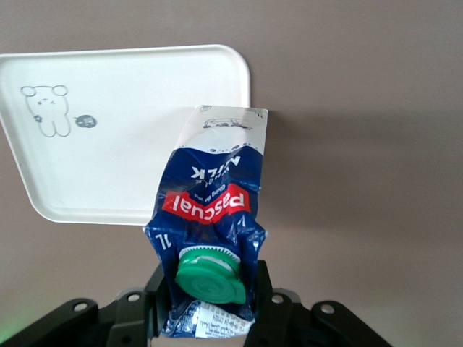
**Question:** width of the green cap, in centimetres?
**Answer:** 3.2 cm

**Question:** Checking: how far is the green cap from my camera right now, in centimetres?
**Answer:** 13.3 cm

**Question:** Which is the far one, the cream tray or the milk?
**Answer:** The cream tray

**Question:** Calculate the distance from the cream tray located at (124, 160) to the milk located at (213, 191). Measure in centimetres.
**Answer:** 24.0 cm

